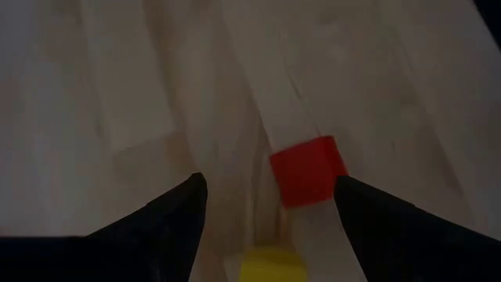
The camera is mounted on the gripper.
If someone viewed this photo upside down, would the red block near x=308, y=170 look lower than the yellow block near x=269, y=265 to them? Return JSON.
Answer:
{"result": "yes"}
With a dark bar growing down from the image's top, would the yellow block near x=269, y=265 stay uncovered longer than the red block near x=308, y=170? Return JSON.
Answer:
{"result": "yes"}
